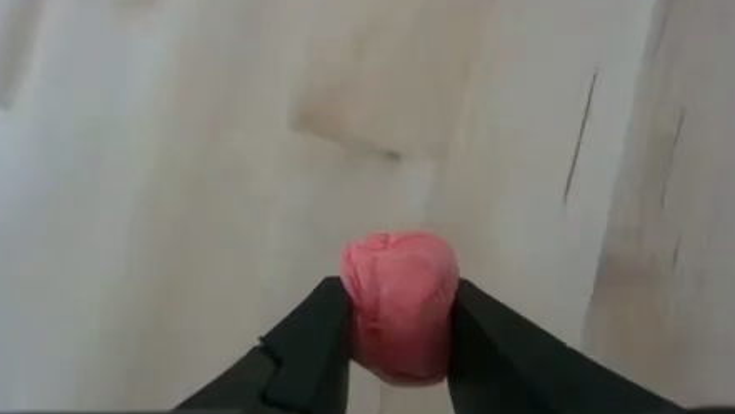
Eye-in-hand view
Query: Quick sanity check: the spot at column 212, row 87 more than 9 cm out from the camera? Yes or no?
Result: yes
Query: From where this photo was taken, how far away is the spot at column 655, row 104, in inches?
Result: The depth is 6.5 in.
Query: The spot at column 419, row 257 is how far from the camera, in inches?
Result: 4.3 in from the camera.
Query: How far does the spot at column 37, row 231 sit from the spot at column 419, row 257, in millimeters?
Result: About 133 mm, straight-line.
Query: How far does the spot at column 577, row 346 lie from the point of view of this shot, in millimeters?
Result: Close to 160 mm.
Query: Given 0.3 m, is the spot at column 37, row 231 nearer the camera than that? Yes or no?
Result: yes
